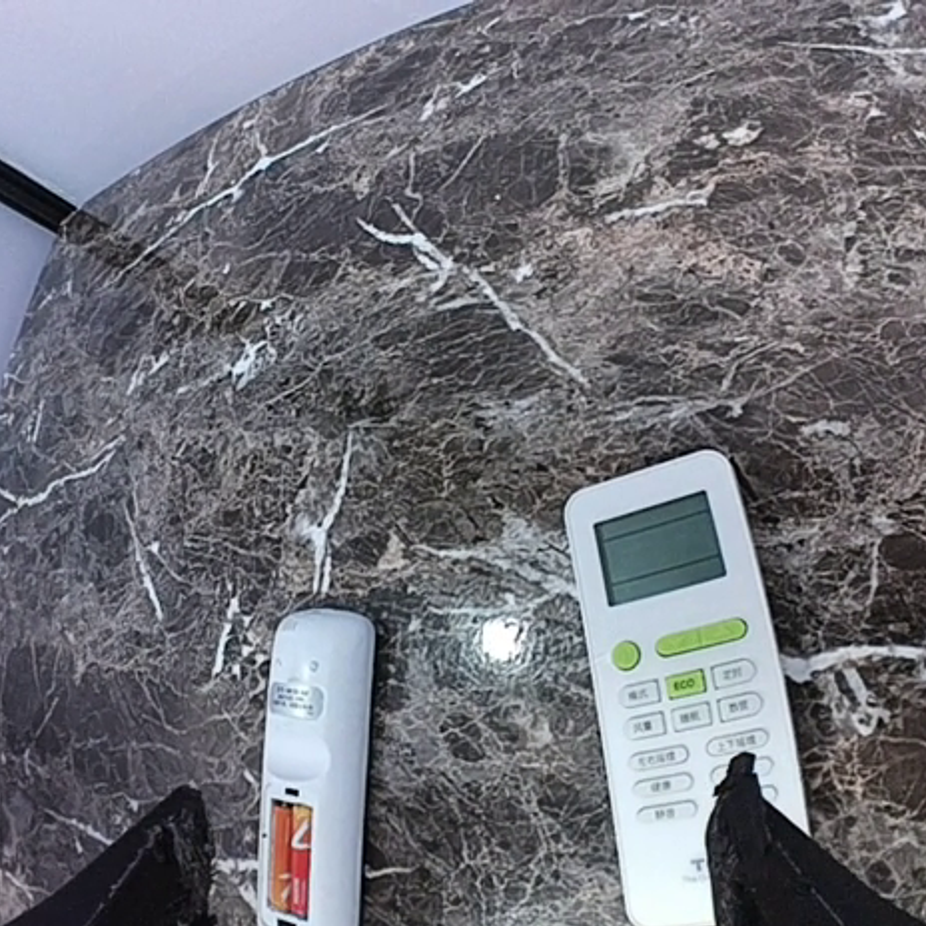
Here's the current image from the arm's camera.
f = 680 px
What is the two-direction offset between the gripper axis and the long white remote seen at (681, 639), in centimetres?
right: 6.3 centimetres / down: 3.2 centimetres
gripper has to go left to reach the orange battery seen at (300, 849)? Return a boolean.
true
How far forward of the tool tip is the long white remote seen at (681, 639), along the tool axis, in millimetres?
84 millimetres
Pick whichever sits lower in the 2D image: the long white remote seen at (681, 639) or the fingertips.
the fingertips
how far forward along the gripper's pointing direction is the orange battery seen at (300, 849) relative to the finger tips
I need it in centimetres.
7.9 centimetres
